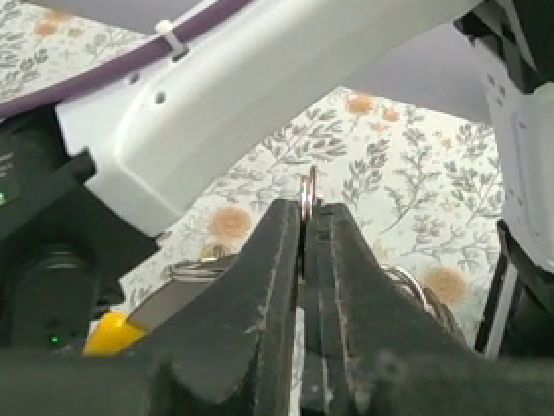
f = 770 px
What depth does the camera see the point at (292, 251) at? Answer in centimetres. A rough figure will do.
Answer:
11
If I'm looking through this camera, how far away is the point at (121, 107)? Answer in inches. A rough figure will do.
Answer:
12
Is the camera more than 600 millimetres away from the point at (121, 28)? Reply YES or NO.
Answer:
YES
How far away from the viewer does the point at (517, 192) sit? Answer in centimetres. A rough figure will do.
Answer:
46
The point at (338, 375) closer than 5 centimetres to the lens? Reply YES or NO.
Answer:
NO
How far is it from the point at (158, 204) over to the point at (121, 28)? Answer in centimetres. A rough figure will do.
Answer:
77
